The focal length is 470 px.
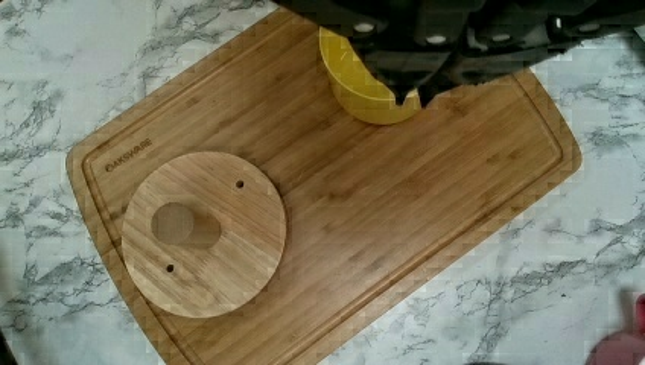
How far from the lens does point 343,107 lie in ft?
1.432

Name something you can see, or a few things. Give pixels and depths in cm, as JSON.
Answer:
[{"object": "yellow plastic cup", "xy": [358, 84], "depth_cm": 40.5}]

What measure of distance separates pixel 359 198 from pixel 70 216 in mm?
281

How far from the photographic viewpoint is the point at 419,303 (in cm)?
42.1

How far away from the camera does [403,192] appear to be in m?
0.427

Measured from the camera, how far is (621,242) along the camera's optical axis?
42.2cm

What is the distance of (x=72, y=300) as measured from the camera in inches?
17.39

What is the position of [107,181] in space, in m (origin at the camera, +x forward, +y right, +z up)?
(0.449, -0.212, -0.004)

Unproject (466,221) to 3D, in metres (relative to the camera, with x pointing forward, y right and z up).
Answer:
(0.422, 0.122, -0.039)

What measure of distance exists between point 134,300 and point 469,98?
14.06 inches

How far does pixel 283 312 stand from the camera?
41.0cm

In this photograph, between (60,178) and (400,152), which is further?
(60,178)

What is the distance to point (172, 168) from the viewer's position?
41.9 cm

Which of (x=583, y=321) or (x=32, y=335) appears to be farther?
(x=32, y=335)

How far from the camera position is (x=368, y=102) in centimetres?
38.3

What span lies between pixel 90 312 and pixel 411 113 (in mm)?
349

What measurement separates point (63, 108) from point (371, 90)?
316 millimetres

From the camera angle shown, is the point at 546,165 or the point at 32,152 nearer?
the point at 546,165
